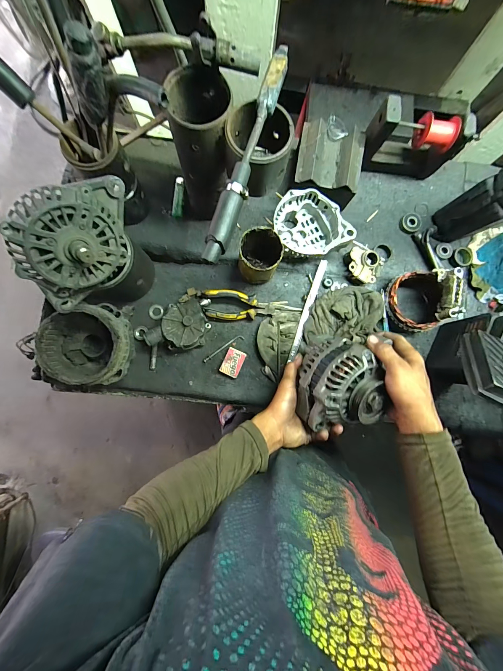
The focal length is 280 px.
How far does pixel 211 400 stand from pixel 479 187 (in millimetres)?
637

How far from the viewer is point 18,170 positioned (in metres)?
1.401

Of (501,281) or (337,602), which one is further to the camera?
(501,281)

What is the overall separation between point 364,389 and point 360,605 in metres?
0.228

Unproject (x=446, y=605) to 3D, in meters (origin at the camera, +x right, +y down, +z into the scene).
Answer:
(0.214, 0.295, 0.304)

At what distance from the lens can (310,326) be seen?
54.7cm

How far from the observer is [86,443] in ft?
4.401

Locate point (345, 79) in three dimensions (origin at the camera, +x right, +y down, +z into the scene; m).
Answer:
(0.342, -0.930, 1.008)

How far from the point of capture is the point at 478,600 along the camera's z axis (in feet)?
0.933

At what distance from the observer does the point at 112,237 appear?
39.5cm

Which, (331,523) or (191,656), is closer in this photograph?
(191,656)

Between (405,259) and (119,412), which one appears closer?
(405,259)

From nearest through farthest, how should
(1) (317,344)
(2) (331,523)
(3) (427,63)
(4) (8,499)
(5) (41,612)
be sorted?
1. (5) (41,612)
2. (2) (331,523)
3. (1) (317,344)
4. (4) (8,499)
5. (3) (427,63)

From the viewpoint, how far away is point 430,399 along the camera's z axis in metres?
0.363

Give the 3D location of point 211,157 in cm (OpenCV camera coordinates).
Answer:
(-5.7, -25.5, 39.6)

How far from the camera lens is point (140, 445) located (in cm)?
137.4

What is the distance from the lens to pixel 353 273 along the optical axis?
1.837 feet

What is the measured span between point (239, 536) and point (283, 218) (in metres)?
0.514

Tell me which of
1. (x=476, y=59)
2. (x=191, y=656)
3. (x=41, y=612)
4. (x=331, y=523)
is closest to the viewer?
(x=191, y=656)

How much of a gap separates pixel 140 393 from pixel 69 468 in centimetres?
111.2

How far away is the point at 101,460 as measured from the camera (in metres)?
1.340

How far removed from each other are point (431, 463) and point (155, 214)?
63.2 centimetres

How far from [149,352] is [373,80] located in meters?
2.352
